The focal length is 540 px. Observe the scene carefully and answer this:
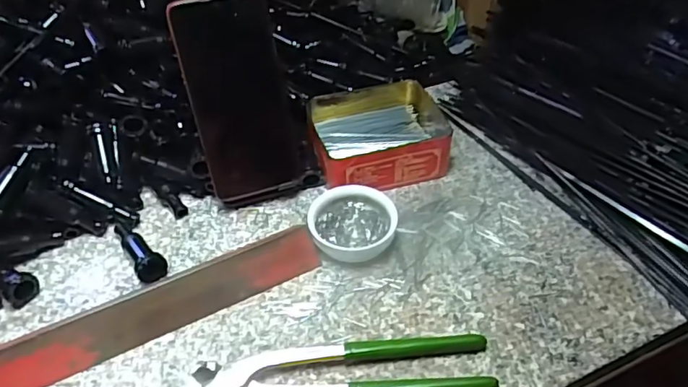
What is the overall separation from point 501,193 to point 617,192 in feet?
0.313

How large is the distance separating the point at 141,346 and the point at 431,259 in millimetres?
232

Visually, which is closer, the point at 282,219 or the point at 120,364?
the point at 120,364

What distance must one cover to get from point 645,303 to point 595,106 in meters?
0.186

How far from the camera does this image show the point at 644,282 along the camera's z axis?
1.396 ft

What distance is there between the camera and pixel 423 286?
1.406 feet

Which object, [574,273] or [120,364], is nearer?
[120,364]

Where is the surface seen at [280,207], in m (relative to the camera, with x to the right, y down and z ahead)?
(-0.057, 0.013, 0.494)

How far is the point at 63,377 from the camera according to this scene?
377 millimetres

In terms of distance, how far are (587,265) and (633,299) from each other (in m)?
0.042

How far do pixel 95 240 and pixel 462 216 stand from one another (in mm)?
319

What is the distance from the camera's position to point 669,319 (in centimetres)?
40.2

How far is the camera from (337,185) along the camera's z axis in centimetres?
47.7

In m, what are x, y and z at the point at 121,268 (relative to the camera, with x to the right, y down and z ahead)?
(-0.182, 0.062, 0.446)

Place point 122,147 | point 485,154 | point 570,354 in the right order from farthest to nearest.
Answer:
point 485,154
point 122,147
point 570,354

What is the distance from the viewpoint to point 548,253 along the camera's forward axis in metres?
0.451

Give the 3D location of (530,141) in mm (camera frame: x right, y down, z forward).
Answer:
(178, -50, 521)

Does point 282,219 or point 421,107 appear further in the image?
point 421,107

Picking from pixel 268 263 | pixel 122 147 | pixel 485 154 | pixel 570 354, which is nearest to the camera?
pixel 570 354

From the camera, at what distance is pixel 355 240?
0.448 metres

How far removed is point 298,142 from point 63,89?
21.1cm

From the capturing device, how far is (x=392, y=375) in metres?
0.375

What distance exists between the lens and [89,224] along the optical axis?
0.465m
